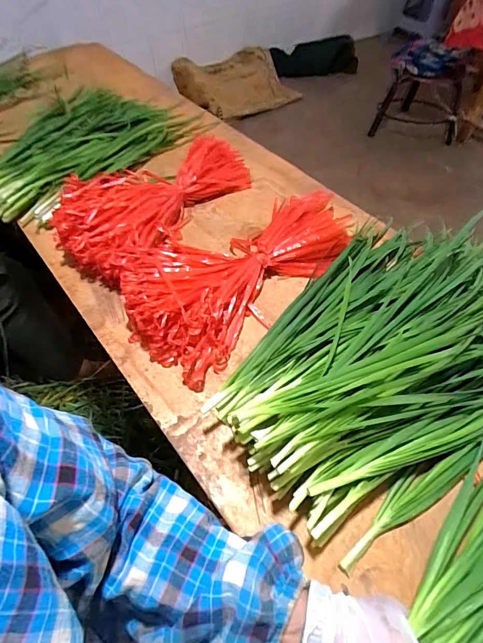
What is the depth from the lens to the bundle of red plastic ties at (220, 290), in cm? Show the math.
Edge pixels: (151, 361), (329, 194)
Actual span across the view ≈ 34.8 cm
Span in the image = sqrt((329 - 151)^2 + (361 - 194)^2) = 244 px
Focal length ≈ 370 px
Distance from the camera = focal length * actual span / span in the image = 370 * 34.8 / 244 = 52.8 cm
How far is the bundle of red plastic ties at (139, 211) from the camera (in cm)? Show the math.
Edge pixels: (68, 261), (226, 141)
Actual span across the view ≈ 31.7 cm
Span in the image = sqrt((226 - 68)^2 + (261 - 141)^2) = 198 px
Distance from the camera = focal length * actual span / span in the image = 370 * 31.7 / 198 = 59.2 cm
